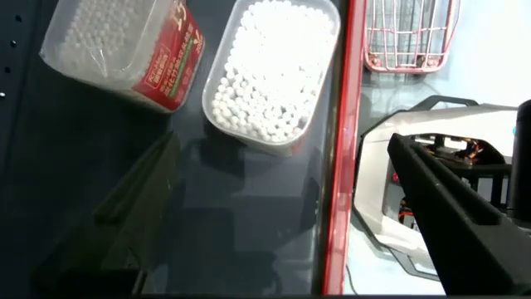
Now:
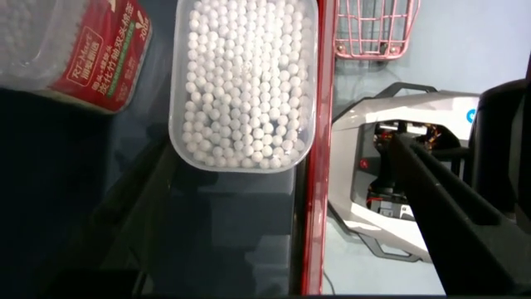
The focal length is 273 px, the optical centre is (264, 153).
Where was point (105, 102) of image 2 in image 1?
[167, 102]
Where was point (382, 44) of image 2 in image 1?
[418, 57]
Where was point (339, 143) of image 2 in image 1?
[371, 155]
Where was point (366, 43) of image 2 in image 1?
[402, 56]
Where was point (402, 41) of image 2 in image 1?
[441, 54]
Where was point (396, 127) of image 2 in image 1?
[432, 141]
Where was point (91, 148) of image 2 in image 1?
[151, 141]
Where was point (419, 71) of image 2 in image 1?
[459, 84]
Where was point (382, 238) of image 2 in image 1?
[415, 256]
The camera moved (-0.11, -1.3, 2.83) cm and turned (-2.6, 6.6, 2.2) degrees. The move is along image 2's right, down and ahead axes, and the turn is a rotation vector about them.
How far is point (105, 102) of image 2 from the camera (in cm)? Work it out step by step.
In image 1: (167, 102)
Lens distortion: small
Corrected for the turn = (167, 102) rotated by (2.6, -6.6, -2.2) degrees = (126, 91)
Parallax in x = 126 - 105 = 21 px
Pixels from centre = 126 - 264 = -138 px
Depth = (focal length × move right - pixels from centre × move ahead) / parallax = (273 × (-0.11) - (-138) × 2.83) / 21 = (-30.03 - (-390.54)) / 21 = 360.51 / 21 = 17.2 cm
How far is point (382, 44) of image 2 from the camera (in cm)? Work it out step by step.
In image 1: (418, 57)
Lens distortion: small
Corrected for the turn = (418, 57) rotated by (2.6, -6.6, -2.2) degrees = (377, 43)
Parallax in x = 377 - 382 = -5 px, too small to triangulate
Depth ≈ 101.0 cm
